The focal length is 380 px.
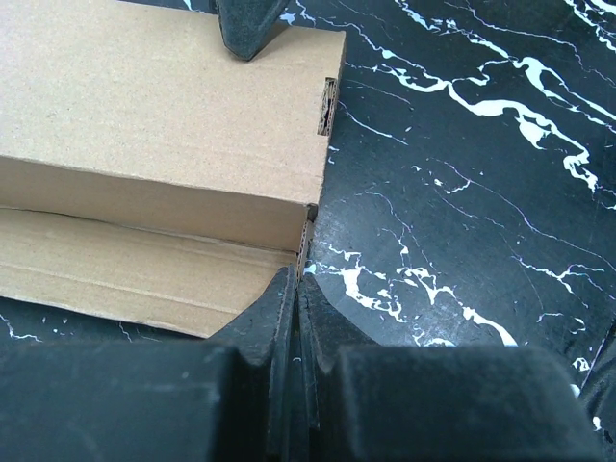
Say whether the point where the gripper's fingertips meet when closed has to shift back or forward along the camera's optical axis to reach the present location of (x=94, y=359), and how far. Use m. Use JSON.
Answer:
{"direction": "back", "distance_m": 0.117}

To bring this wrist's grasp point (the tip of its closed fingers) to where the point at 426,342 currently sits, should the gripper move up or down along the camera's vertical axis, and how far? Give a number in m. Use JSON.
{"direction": "down", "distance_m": 0.030}

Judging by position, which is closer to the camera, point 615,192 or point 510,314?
point 510,314

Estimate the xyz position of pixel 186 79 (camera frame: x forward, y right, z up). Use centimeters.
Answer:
(15.5, -4.8, 6.4)

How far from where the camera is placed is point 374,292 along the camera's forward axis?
0.18 m

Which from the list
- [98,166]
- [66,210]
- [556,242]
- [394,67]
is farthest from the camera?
[394,67]

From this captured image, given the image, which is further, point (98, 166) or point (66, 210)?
point (66, 210)

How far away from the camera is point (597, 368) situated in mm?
168

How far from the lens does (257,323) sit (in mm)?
90

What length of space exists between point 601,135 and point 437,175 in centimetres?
10.5

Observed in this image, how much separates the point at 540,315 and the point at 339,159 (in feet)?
0.41

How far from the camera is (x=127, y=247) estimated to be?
17.2 cm

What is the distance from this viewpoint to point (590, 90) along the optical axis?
0.23 meters

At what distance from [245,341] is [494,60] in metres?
0.24

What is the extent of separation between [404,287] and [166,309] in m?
0.11

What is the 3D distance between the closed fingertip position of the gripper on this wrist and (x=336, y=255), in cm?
3.9

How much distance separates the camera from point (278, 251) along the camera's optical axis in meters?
0.17

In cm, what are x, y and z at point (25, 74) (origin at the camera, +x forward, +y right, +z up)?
(15.2, -11.3, 6.5)

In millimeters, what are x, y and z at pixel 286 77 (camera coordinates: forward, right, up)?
(156, -6, 65)

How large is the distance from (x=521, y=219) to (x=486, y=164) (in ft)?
0.12

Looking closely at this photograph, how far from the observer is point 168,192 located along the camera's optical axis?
0.468ft

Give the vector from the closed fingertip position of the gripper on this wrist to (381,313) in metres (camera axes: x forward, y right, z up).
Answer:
(0.024, 0.039, -0.018)

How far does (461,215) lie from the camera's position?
0.635 ft

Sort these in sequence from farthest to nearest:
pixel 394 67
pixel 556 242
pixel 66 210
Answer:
pixel 394 67 → pixel 556 242 → pixel 66 210

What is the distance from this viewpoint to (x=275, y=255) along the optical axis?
17.4 cm

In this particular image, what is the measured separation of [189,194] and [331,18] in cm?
17.4

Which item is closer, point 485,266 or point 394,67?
point 485,266
